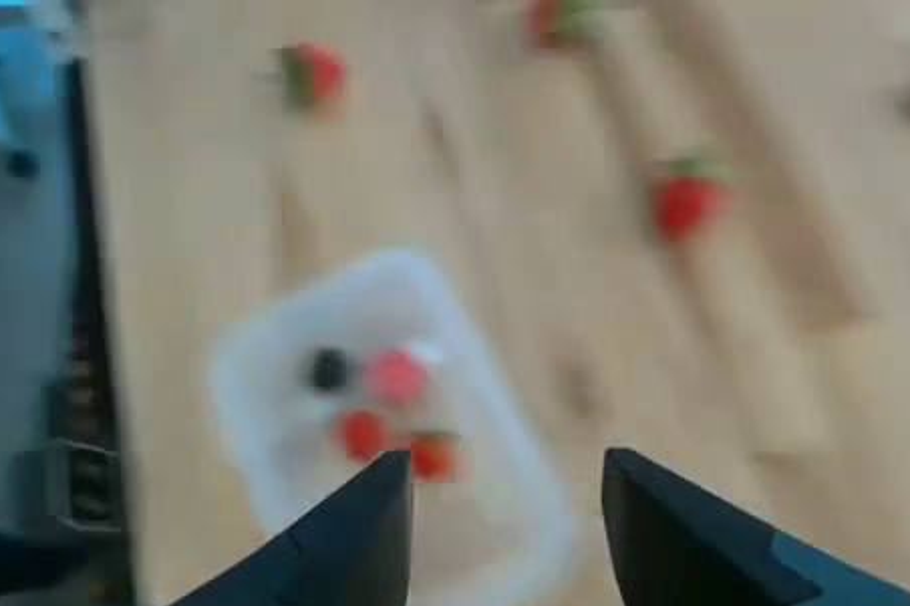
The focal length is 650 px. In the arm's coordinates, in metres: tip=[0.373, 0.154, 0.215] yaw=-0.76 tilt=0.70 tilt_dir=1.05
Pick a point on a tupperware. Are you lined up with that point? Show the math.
Tupperware: at (383, 435)
Spot straight below the gripper: (560, 545)
Error right in the image ≈ -0.088 m
Error up in the image ≈ 0.056 m
Image right, in the arm's axes = (cos(yaw), sin(yaw)) = (cos(-0.76), sin(-0.76)) = (0.725, -0.689)
Image up, in the arm's axes = (-sin(yaw), cos(yaw)) = (0.689, 0.725)
Move = error right · image right + error up · image up = -0.088 · (0.725, -0.689) + 0.056 · (0.689, 0.725) = (-0.025, 0.101) m
New position = tip + move = (0.373, 0.154) + (-0.025, 0.101) = (0.348, 0.255) m
Distance to move = √((-0.025)² + 0.101²) = 0.104 m
Lined up (within 0.02 m)? 0.104 ≥ 0.02, so no
